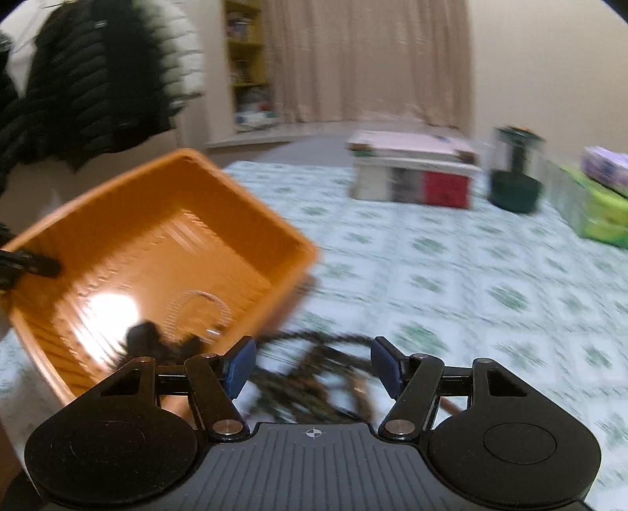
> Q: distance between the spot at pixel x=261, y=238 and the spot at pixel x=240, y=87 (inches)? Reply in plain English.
The Euclidean distance from the spot at pixel x=261, y=238 to the spot at pixel x=240, y=87 measures 81.1 in.
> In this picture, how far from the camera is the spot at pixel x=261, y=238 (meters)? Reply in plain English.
The distance between the lens and the spot at pixel x=261, y=238 is 0.313 m.
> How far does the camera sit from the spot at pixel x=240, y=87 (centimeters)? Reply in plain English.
The camera sees the spot at pixel x=240, y=87 at a depth of 181.8 cm.
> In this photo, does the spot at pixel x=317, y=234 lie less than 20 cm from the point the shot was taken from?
no
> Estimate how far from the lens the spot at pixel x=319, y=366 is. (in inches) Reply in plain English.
The camera sees the spot at pixel x=319, y=366 at a depth of 8.5 in.
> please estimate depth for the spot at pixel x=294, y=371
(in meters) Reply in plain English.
Relative to the camera, the spot at pixel x=294, y=371 sits at a depth of 0.218 m.
